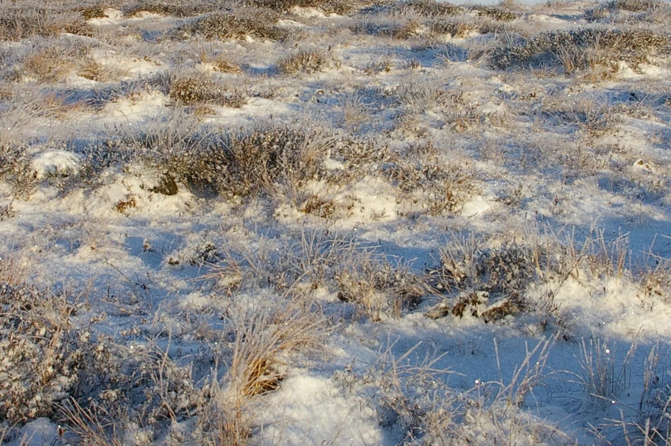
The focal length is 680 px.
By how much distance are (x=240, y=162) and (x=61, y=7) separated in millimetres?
13001

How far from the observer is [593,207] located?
5.68m

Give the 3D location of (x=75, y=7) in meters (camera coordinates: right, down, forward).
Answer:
(-6.47, -5.39, 16.75)

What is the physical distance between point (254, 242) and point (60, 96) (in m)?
5.27

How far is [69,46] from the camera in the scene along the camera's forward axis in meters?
11.5

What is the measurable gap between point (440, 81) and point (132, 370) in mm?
7273

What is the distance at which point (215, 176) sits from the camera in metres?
5.80

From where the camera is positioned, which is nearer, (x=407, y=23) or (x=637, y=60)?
(x=637, y=60)

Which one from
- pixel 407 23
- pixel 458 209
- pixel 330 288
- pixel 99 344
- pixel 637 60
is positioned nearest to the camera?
pixel 99 344

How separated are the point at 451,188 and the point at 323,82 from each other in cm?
477

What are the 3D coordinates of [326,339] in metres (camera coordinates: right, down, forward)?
(-0.05, 0.63, 3.85)

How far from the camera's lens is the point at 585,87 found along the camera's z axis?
9.50m

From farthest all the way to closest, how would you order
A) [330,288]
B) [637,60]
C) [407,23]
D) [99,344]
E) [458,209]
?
1. [407,23]
2. [637,60]
3. [458,209]
4. [330,288]
5. [99,344]

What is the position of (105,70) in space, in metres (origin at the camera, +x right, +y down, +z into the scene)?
(-3.48, -2.34, 10.30)

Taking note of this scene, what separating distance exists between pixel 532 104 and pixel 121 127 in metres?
5.12

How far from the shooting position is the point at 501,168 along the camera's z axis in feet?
21.4

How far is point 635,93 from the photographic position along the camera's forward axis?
9186mm

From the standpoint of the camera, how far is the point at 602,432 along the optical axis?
3.15 m

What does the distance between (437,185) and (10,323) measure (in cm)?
350

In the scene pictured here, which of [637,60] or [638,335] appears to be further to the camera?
[637,60]

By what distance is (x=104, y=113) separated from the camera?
27.0ft

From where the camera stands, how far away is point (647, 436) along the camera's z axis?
2.65 m
